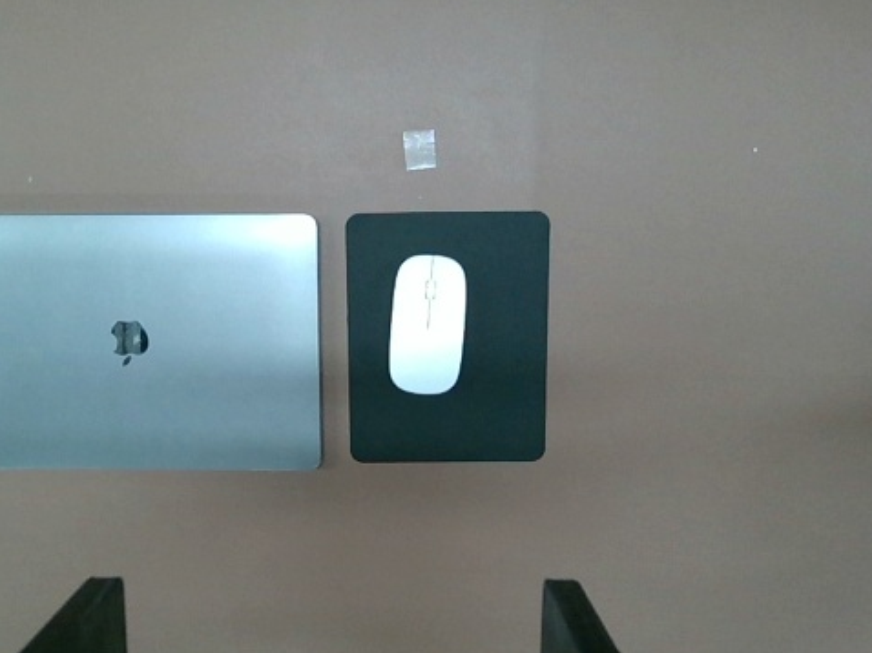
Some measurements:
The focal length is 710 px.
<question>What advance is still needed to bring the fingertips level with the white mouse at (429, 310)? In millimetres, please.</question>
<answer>It's 418mm.</answer>
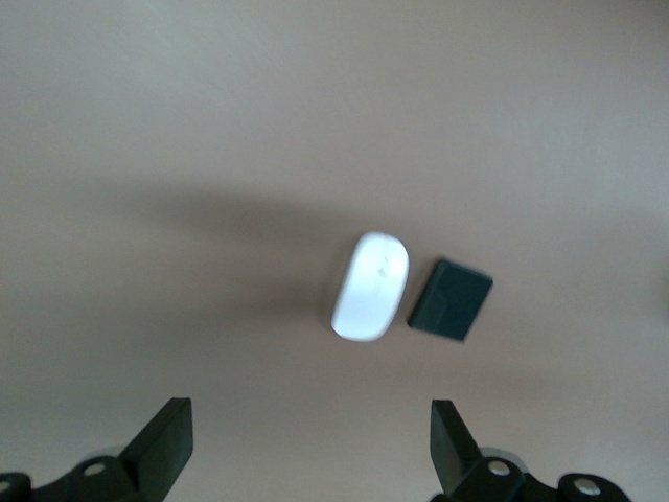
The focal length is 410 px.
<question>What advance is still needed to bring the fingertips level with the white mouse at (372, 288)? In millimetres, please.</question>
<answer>It's 251mm.</answer>
